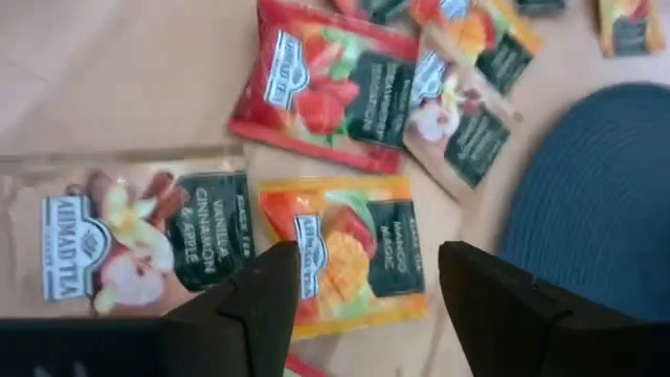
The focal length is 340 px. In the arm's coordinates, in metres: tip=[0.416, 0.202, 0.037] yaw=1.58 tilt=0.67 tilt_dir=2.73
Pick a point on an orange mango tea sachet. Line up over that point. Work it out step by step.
Orange mango tea sachet: pixel (351, 254)
Spot straight below the gripper: (334, 254)
Offset right in the picture: about 0.008 m
Offset up in the picture: about 0.000 m
Picture right, in the arm's axes = (cos(yaw), sin(yaw)) = (cos(1.58), sin(1.58)) = (-0.009, 1.000)
Picture up, in the arm's axes = (-sin(yaw), cos(yaw)) = (-1.000, -0.009)
Move = offset right * picture right + offset up * picture up = 0.008 * (-0.009, 1.000) + 0.000 * (-1.000, -0.009) = (0.000, 0.008) m
Target = tip + move = (0.416, 0.202) + (0.000, 0.008) = (0.416, 0.210) m
Length of the move = sqrt(0.000^2 + 0.008^2) = 0.008 m
Lined up before moving (within 0.02 m)? 0.008 < 0.02, so yes
